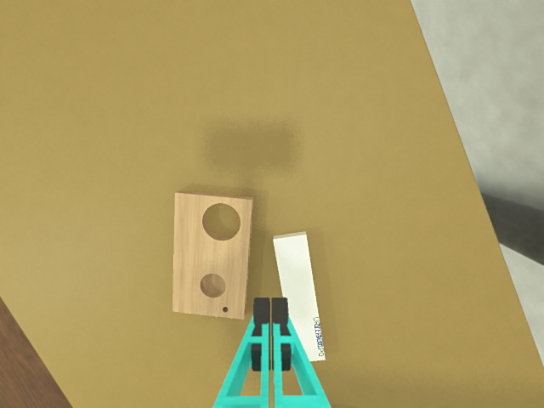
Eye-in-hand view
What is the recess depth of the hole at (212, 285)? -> ~0.9 cm.
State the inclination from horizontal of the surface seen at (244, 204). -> ~0 degrees.
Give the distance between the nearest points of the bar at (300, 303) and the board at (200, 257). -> ~2.4 cm.
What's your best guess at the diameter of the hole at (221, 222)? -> ~3.9 cm.
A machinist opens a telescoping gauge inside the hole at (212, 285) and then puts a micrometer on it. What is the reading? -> ~2.7 cm.
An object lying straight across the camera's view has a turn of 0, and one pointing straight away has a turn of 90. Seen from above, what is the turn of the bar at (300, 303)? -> ~81 degrees.
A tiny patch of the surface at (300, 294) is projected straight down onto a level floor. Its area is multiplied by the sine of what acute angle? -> ~90 degrees.
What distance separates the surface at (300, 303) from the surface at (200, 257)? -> ~11.4 cm.
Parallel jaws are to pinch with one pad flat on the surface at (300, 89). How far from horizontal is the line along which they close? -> ~90 degrees.
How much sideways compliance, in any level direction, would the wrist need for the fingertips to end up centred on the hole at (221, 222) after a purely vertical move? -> ~6.1 cm.
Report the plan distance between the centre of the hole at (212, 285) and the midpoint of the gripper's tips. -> ~10.1 cm.
